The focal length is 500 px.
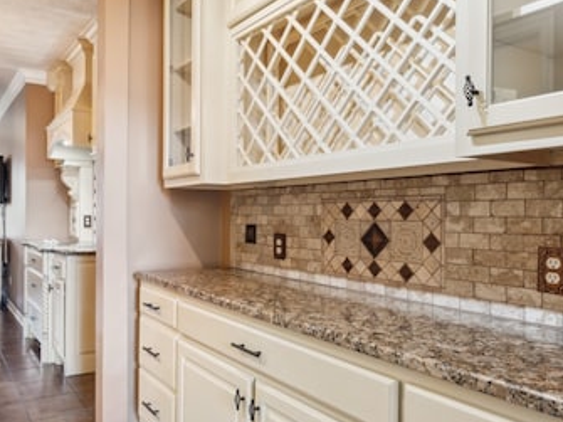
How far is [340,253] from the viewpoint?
2.07m

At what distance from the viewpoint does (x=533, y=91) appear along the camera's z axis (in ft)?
3.84

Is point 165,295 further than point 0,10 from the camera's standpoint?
No

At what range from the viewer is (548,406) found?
0.90 metres

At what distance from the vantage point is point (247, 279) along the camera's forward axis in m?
2.23

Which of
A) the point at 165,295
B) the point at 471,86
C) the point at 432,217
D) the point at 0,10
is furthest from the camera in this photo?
the point at 0,10

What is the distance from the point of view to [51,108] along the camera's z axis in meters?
5.16

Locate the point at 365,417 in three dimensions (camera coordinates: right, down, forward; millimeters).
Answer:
(192, 494, 1234)

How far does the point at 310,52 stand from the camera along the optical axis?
196 cm

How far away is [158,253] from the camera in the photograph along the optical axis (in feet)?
8.14

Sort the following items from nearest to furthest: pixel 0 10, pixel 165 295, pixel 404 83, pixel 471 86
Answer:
1. pixel 471 86
2. pixel 404 83
3. pixel 165 295
4. pixel 0 10

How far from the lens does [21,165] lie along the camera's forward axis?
5.15 m

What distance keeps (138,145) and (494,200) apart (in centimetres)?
161

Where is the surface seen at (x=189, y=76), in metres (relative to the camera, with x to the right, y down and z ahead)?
(-0.46, -0.66, 2.41)

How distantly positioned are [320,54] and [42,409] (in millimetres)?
2547

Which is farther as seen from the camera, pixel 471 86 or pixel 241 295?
pixel 241 295

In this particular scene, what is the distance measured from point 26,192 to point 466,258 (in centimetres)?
465

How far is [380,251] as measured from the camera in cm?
190

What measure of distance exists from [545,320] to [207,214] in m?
1.66

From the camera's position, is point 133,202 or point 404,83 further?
point 133,202

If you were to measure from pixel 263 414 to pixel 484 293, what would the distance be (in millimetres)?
764

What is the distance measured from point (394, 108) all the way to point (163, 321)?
1.30 m

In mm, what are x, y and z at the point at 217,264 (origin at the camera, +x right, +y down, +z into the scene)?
(-358, 294, 2690)
